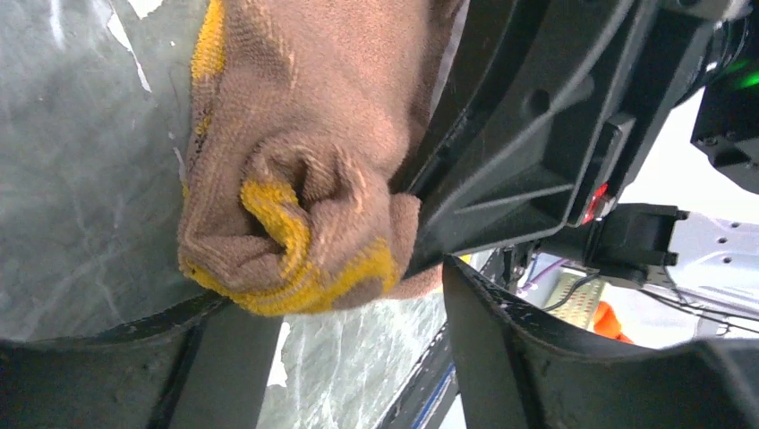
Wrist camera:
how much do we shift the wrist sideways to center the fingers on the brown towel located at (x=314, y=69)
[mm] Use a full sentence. The TCP must translate sideways to align with the brown towel located at (x=314, y=69), by 12 millimeters left.
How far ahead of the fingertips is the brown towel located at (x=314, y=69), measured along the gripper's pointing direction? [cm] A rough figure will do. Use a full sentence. The approach-axis offset between the TCP and the brown towel located at (x=314, y=69) is 2 centimeters.
